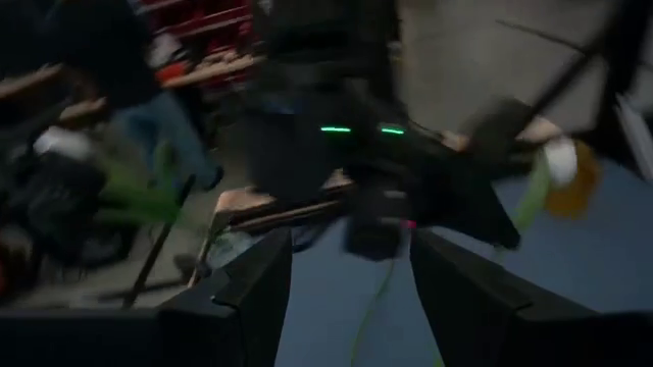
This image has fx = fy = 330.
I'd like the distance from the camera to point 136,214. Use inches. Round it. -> Close to 15 in.
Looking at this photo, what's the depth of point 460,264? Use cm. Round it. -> Depth: 8 cm.
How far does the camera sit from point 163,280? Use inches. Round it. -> Somewhere near 73 in.
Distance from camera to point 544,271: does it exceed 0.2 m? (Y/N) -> Y.
